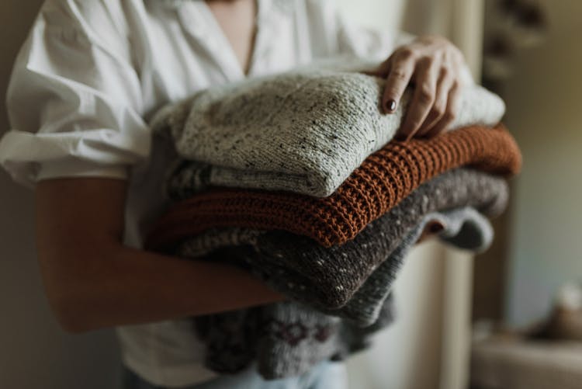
(1) Guess how far the speckled gray knit sweater at (293, 128) is from the lens. I need it in cm. Return JSON.
Solution: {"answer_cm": 75.3}
